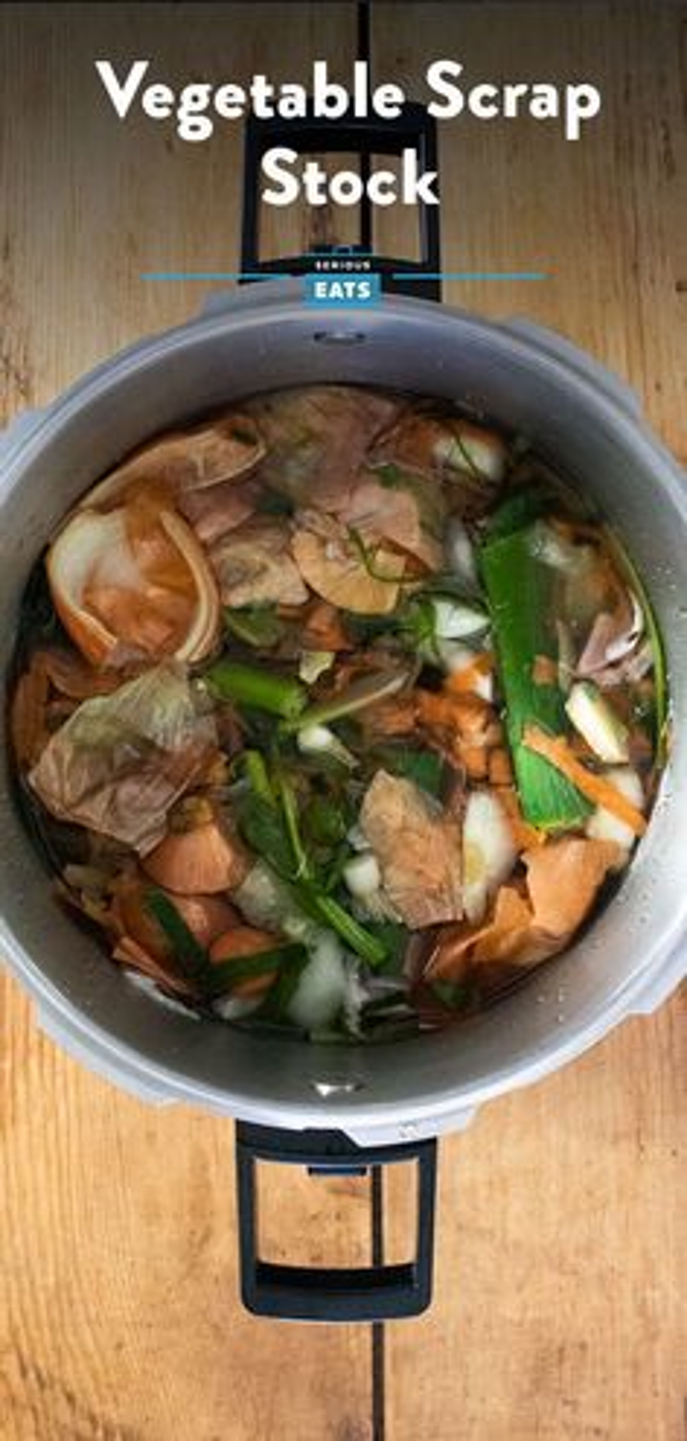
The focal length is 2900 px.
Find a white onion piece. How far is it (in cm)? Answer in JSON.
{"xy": [484, 851], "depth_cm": 96.2}
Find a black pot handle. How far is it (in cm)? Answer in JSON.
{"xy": [321, 1279], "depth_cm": 94.3}
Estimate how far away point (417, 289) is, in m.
0.918
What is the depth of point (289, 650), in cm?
96.7
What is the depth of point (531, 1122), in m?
1.001
